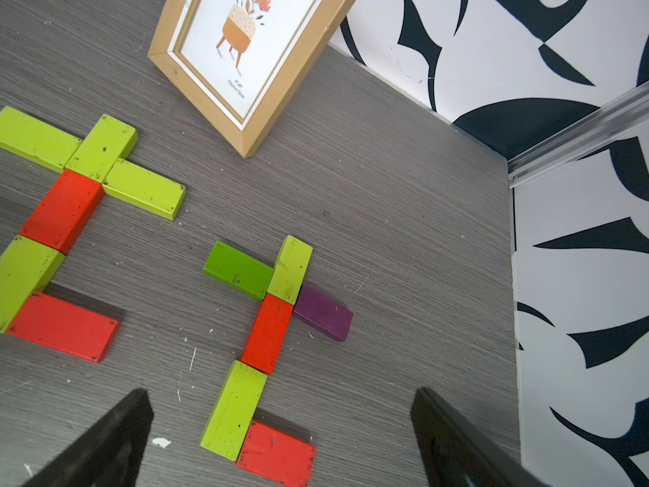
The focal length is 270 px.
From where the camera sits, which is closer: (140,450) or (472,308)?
(140,450)

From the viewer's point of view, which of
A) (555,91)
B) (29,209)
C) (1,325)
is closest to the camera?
(1,325)

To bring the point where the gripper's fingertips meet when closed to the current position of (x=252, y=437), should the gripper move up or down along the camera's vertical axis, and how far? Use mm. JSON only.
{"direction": "down", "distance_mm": 88}

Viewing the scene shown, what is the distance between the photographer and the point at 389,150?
396 millimetres

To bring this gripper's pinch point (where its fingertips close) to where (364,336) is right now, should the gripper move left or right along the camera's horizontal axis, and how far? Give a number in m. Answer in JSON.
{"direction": "right", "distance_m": 0.052}

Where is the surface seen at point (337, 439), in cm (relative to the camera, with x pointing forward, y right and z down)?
(24.2, 1.0, 16.1)

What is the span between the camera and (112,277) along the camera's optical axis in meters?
0.201

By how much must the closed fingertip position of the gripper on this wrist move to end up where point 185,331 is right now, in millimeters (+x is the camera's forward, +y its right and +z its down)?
(120, -104, 17)

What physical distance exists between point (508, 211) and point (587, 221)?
0.088 meters

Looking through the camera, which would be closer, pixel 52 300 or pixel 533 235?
pixel 52 300

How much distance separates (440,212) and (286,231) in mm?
231

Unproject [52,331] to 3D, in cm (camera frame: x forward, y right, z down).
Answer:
(16.4, -19.0, 5.7)

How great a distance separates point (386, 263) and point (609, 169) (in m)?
0.361

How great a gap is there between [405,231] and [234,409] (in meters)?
0.267

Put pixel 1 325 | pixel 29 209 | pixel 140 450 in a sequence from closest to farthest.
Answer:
pixel 140 450 → pixel 1 325 → pixel 29 209

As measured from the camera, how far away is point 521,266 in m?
0.479

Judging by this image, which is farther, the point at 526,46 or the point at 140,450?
the point at 526,46

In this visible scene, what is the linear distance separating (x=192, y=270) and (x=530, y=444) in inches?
17.97

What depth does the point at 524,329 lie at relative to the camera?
1.444 ft

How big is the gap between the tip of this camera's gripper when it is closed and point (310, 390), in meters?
0.167

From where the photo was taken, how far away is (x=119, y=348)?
0.624 ft

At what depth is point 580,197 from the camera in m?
0.455

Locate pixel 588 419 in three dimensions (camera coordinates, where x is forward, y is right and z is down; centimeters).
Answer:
(35.4, 29.7, 18.7)

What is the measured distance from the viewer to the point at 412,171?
40.3 cm

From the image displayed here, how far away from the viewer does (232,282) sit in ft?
0.751

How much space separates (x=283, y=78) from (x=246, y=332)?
21.1 cm

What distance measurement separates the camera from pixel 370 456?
0.251m
